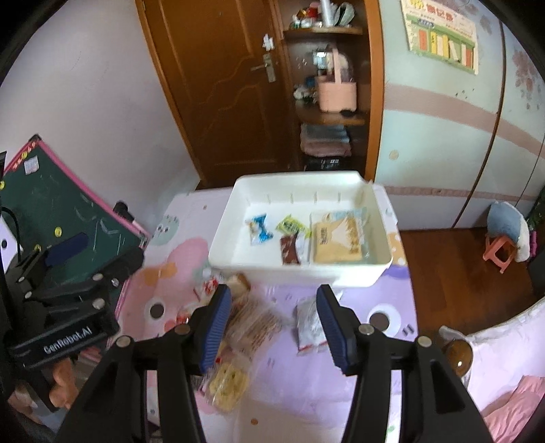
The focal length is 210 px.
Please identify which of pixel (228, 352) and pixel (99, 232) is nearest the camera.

It's pixel (228, 352).

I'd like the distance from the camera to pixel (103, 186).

I'd say 77.4 cm.

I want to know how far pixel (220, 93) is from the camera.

The camera is 112.5 cm from pixel (220, 93).

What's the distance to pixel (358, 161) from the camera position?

Depth: 92.6 cm.

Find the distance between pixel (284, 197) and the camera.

Pixel (284, 197) sits about 51.4 cm away.

